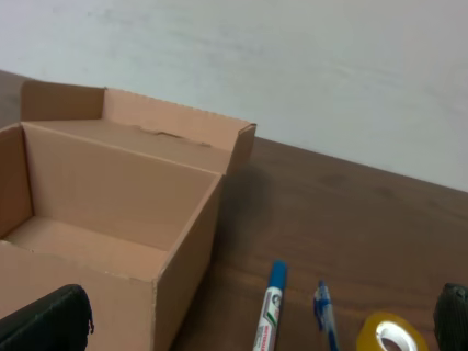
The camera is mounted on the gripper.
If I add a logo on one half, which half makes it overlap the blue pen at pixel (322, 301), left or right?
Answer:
Right
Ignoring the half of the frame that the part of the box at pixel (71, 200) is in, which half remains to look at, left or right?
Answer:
Right
